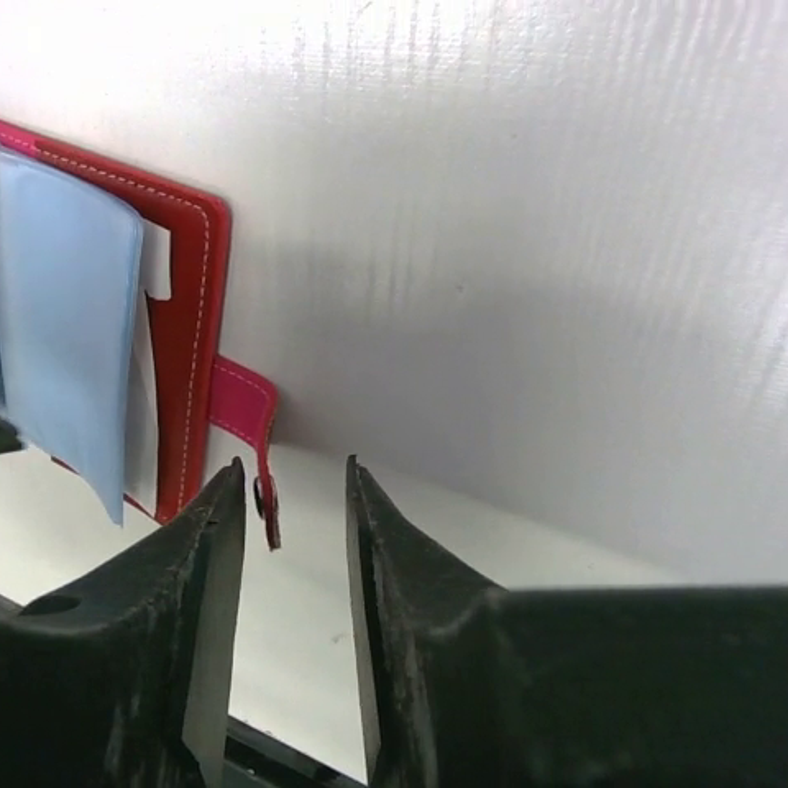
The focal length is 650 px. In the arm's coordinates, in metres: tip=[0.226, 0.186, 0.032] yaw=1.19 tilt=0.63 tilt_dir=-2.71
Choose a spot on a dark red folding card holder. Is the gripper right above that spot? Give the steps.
Dark red folding card holder: at (206, 389)
Spot straight below the gripper: (333, 445)
Offset right in the picture: about -0.035 m
Offset up in the picture: about 0.011 m
Picture right, in the arm's axes = (cos(yaw), sin(yaw)) = (cos(1.19), sin(1.19)) = (0.372, 0.928)
Picture up, in the arm's axes = (-sin(yaw), cos(yaw)) = (-0.928, 0.372)
Move = offset right * picture right + offset up * picture up = -0.035 * (0.372, 0.928) + 0.011 * (-0.928, 0.372) = (-0.023, -0.028) m
Target = tip + move = (0.226, 0.186) + (-0.023, -0.028) = (0.203, 0.158) m
Length of the move = sqrt((-0.023)^2 + (-0.028)^2) = 0.036 m
Lined up (within 0.02 m)? 0.036 >= 0.02, so no
